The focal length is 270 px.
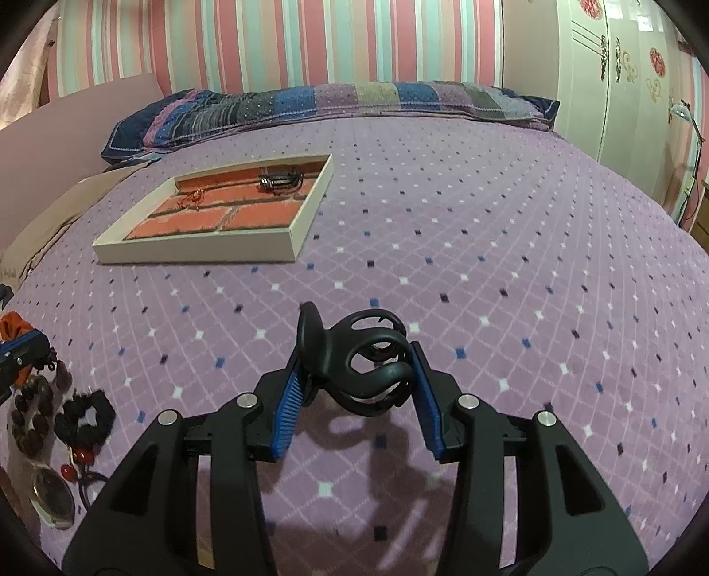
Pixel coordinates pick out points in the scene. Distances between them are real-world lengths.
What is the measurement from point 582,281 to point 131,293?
1.567 feet

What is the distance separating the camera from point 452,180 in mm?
392

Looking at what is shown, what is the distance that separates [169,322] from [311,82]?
5.506 feet

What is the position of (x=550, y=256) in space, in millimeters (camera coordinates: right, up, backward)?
(213, 28, -241)

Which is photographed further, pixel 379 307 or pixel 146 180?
pixel 146 180

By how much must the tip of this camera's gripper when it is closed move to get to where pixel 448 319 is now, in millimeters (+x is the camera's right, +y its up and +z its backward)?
(67, 10, -58)

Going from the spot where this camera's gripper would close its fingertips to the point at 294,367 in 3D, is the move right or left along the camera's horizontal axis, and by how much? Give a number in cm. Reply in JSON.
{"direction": "left", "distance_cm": 2.2}

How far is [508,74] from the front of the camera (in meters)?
1.14

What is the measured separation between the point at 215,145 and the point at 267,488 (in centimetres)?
100.6

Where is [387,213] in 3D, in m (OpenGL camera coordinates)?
(0.040, 0.081, -0.314)

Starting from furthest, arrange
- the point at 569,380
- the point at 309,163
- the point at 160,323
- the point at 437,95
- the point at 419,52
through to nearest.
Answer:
the point at 419,52 → the point at 437,95 → the point at 309,163 → the point at 160,323 → the point at 569,380

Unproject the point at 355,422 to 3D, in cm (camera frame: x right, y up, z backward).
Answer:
(0.1, -7.6, -13.6)

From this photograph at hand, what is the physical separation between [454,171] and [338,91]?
771 millimetres

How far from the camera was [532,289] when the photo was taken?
20.5 centimetres

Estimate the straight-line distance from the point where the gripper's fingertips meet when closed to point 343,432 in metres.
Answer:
0.04

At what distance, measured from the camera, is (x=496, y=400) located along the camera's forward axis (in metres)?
0.14

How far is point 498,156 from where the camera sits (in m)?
0.52

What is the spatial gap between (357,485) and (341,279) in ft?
0.52

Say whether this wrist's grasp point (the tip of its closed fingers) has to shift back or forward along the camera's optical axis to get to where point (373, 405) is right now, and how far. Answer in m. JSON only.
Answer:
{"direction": "back", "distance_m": 0.022}

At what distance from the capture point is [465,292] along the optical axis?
20.8 cm

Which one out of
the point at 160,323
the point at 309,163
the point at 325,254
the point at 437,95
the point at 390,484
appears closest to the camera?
the point at 390,484

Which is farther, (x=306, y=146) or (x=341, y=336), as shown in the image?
(x=306, y=146)

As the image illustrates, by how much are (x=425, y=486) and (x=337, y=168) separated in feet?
1.49

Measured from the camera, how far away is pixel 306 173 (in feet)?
1.39

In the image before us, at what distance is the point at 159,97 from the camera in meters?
1.17

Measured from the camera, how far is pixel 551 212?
31.8 centimetres
